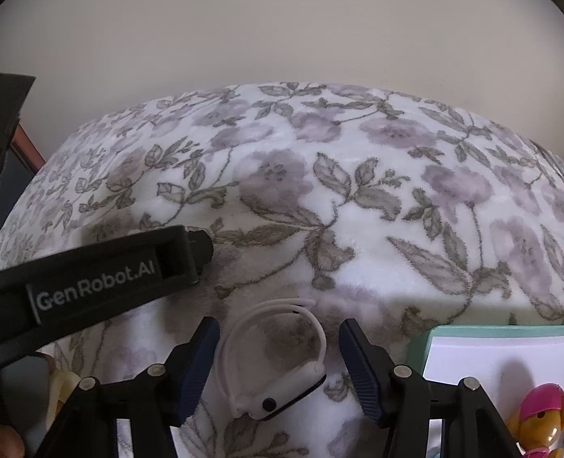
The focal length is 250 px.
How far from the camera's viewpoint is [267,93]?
292mm

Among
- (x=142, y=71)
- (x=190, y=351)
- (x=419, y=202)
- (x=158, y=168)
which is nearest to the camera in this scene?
(x=190, y=351)

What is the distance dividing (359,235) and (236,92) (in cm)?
27.9

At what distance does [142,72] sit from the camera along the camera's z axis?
36.5cm

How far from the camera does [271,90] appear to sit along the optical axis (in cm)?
29.8

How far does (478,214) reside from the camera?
5.68 inches

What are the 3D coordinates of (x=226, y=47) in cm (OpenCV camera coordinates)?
(-7.9, -27.5, 29.6)

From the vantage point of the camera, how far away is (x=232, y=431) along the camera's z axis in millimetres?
96

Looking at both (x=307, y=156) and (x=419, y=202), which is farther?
(x=307, y=156)

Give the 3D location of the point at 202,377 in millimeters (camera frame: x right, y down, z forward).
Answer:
(-31, 57, 81)

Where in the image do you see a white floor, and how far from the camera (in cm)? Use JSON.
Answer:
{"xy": [475, 348], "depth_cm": 9.3}

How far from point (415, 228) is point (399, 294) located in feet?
0.162

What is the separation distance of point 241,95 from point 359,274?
0.287 m

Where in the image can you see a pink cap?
[543,400]

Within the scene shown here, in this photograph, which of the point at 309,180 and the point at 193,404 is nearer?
the point at 193,404

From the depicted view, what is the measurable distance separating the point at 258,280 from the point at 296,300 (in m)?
0.025

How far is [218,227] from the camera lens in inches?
6.73

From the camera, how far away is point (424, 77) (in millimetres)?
236

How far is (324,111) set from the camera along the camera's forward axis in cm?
24.4
